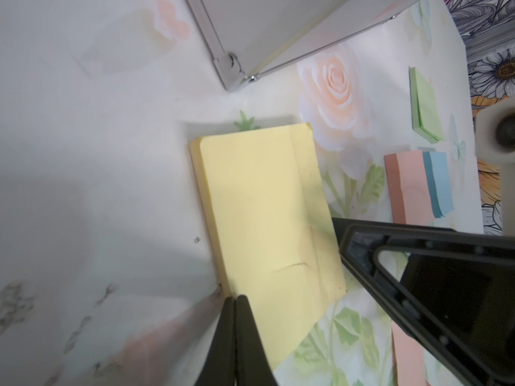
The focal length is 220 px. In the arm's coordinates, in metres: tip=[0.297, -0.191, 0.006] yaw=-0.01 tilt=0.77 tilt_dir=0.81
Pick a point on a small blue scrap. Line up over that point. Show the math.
Small blue scrap: pixel (435, 158)
Going straight down, the gripper lands at: (229, 302)
Error right in the picture ≈ 0.305 m
Error up in the picture ≈ 0.094 m
Picture right, in the arm's axes = (cos(yaw), sin(yaw)) = (cos(-0.01), sin(-0.01)) = (1.000, -0.010)
Picture up, in the arm's axes = (-sin(yaw), cos(yaw)) = (0.010, 1.000)
Move = error right · picture right + error up · picture up = 0.305 · (1.000, -0.010) + 0.094 · (0.010, 1.000) = (0.306, 0.091) m
Goal = tip + move = (0.297, -0.191) + (0.306, 0.091) = (0.603, -0.100) m
Distance to move = √(0.306² + 0.091²) = 0.319 m
Lined up before moving (within 0.02 m)? 0.319 ≥ 0.02, so no
